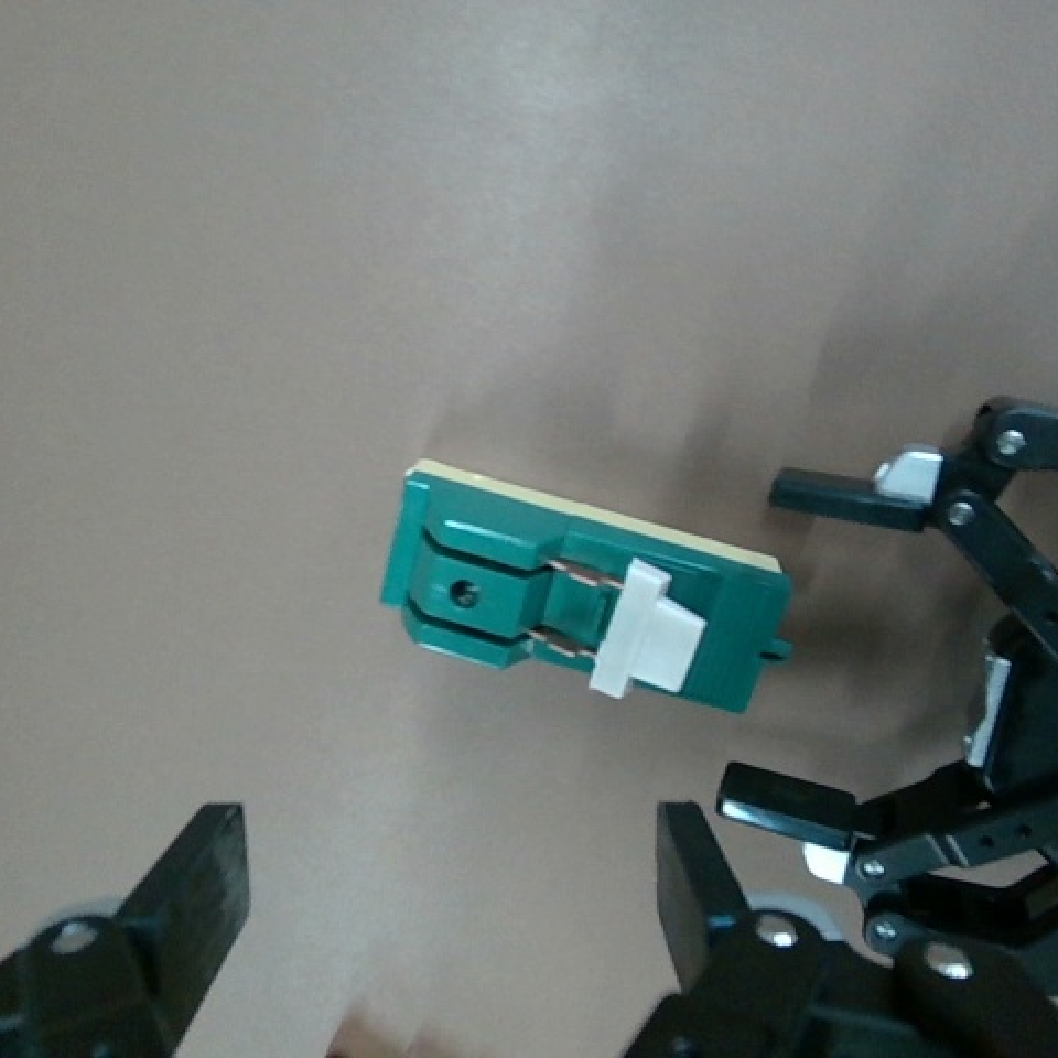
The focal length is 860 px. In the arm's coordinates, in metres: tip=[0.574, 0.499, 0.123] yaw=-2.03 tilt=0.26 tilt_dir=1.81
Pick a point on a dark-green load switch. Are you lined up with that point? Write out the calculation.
Dark-green load switch: at (508, 574)
Going straight down, the gripper lands at: (525, 658)
Offset right in the picture: about -0.003 m
Offset up in the picture: about 0.027 m
Picture right, in the arm's axes = (cos(yaw), sin(yaw)) = (cos(-2.03), sin(-2.03)) = (-0.443, -0.896)
Picture up, in the arm's axes = (-sin(yaw), cos(yaw)) = (0.896, -0.443)
Move = offset right * picture right + offset up * picture up = -0.003 * (-0.443, -0.896) + 0.027 * (0.896, -0.443) = (0.026, -0.009) m
Target = tip + move = (0.574, 0.499) + (0.026, -0.009) = (0.600, 0.490) m
Length of the move = sqrt(0.026^2 + (-0.009)^2) = 0.028 m
Lined up (within 0.02 m)? 0.028 >= 0.02, so no
